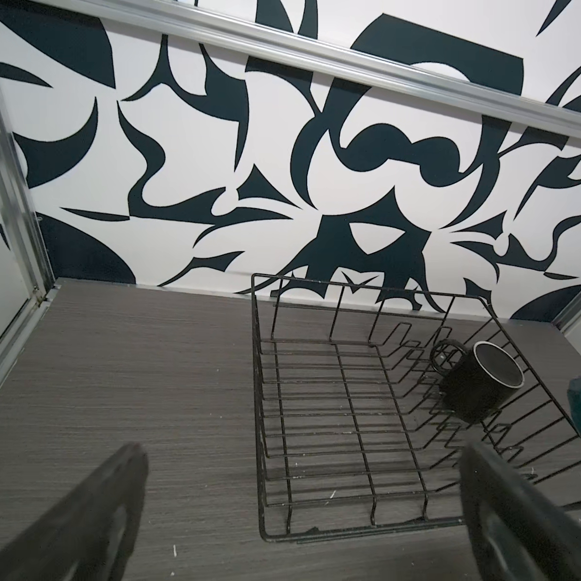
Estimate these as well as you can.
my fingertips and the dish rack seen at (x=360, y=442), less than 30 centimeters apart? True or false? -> false
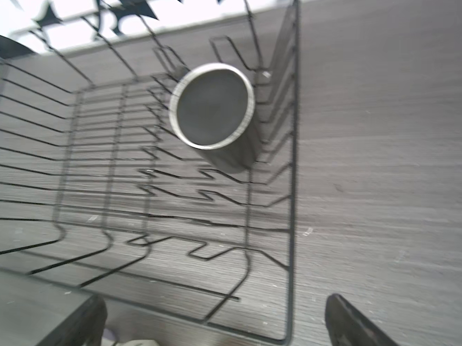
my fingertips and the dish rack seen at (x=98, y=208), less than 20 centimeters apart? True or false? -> false
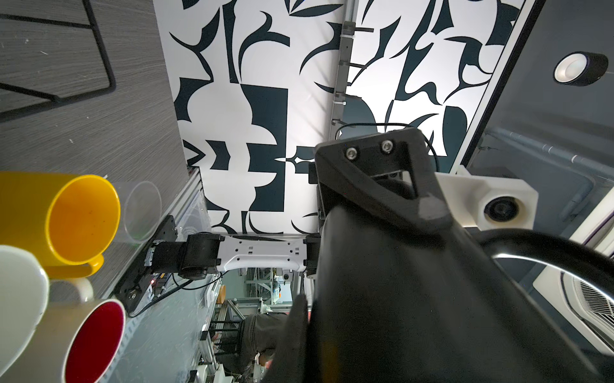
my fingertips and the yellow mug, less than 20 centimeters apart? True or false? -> false
